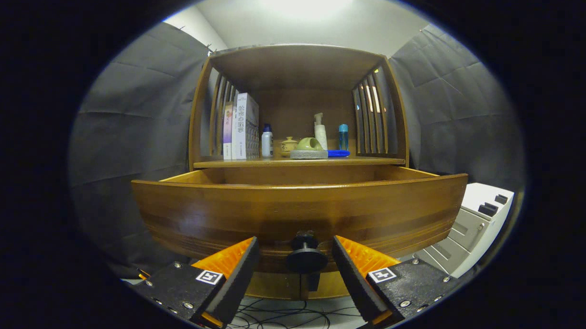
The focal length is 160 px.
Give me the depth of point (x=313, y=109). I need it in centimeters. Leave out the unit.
64.8
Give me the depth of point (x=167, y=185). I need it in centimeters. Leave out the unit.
14.1
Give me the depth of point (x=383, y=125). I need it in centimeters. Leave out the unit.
39.6
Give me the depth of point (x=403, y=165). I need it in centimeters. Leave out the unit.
30.9
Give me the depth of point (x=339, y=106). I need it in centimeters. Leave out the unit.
64.6
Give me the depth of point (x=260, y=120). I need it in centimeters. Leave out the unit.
65.0
